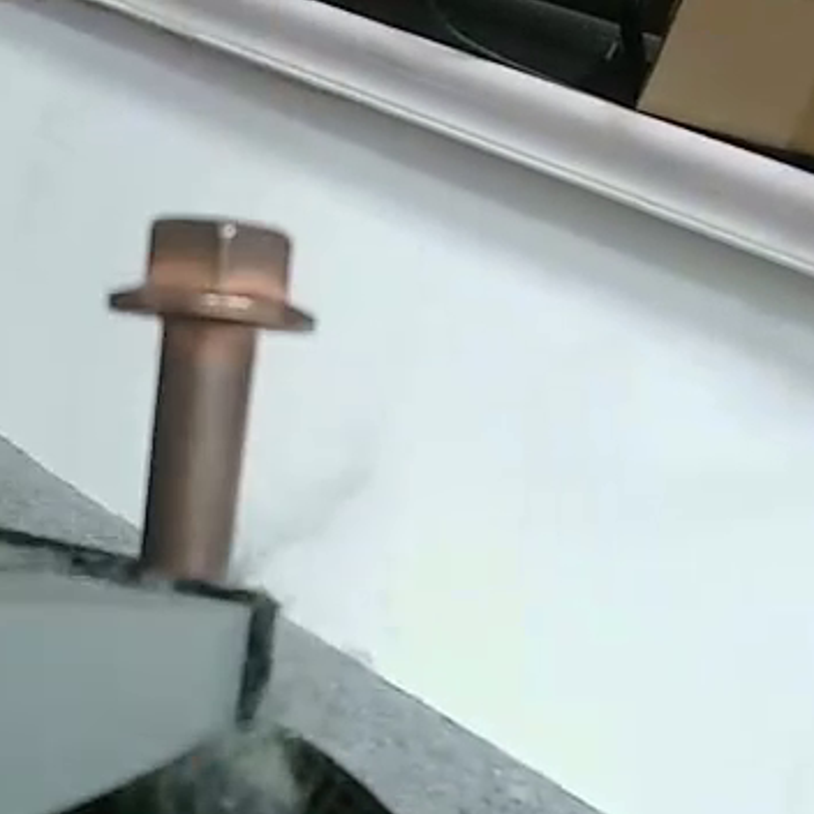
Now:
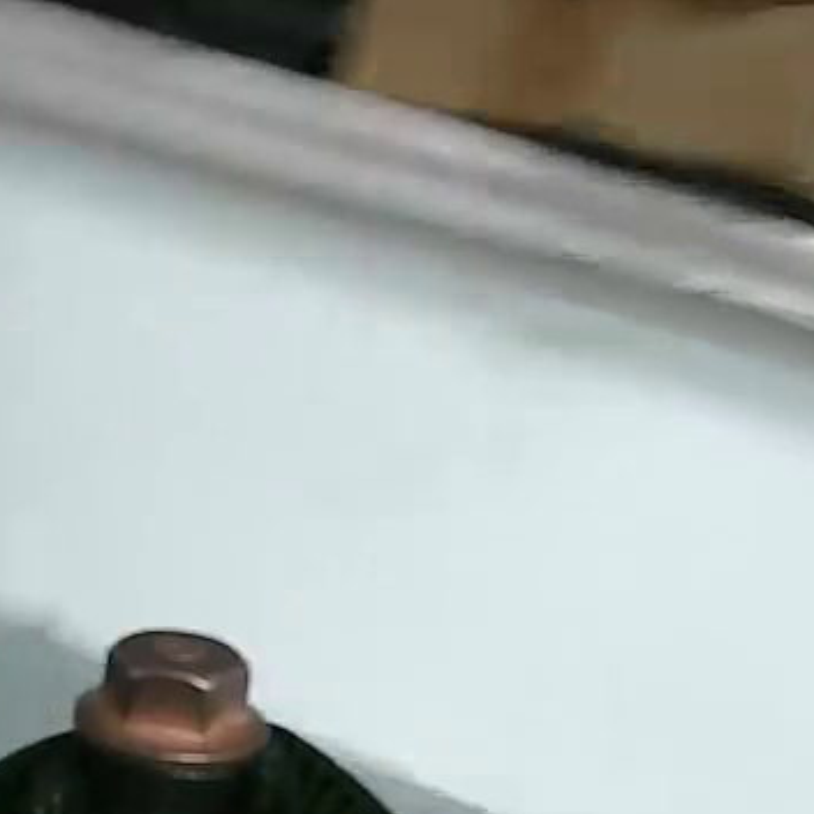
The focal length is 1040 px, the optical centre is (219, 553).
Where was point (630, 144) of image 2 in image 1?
out of view
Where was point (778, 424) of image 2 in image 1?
out of view
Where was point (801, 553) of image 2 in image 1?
out of view
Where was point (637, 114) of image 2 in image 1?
out of view
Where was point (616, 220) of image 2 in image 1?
out of view
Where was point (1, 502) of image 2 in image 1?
hidden
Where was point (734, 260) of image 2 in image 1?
out of view
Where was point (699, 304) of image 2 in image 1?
out of view
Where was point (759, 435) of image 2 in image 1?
out of view
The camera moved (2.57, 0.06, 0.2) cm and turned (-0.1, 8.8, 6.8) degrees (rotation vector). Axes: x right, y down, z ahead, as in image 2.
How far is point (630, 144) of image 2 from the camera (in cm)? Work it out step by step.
Match in image 1: out of view, so can't triangulate
Depth by eye ≈ 35.3 cm
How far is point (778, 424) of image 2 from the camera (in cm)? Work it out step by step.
Match in image 1: out of view, so can't triangulate
Depth by eye ≈ 40.1 cm
